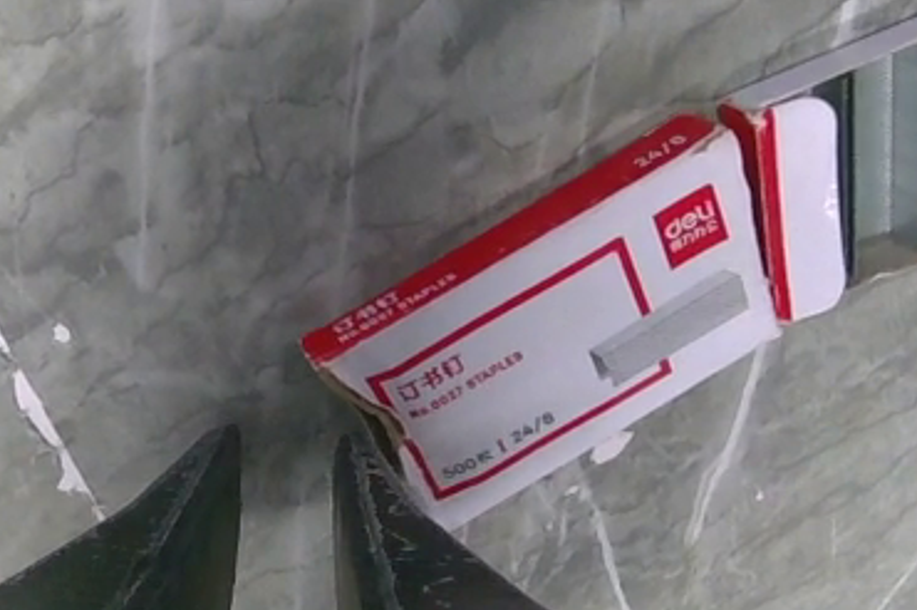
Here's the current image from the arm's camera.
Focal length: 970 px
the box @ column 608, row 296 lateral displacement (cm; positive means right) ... 5
